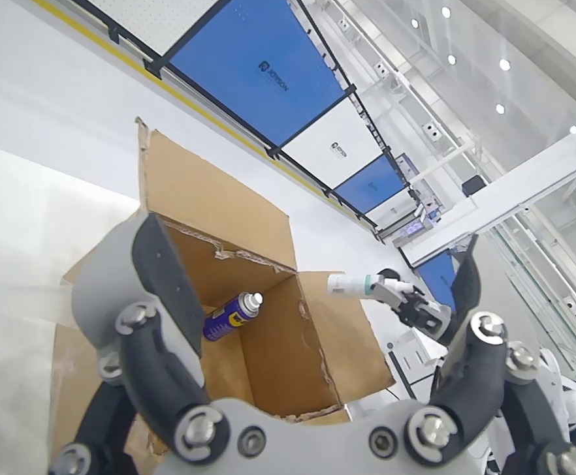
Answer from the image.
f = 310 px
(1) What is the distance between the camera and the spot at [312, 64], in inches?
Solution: 106.2 in.
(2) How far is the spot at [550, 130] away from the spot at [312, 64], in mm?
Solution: That's roughly 7202 mm.
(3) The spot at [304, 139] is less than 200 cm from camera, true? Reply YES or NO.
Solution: NO
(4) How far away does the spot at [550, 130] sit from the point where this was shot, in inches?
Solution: I'd estimate 257.6 in.
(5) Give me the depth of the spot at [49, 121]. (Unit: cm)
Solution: It's about 133.7 cm away.
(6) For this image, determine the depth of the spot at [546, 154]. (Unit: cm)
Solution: 598.3 cm.
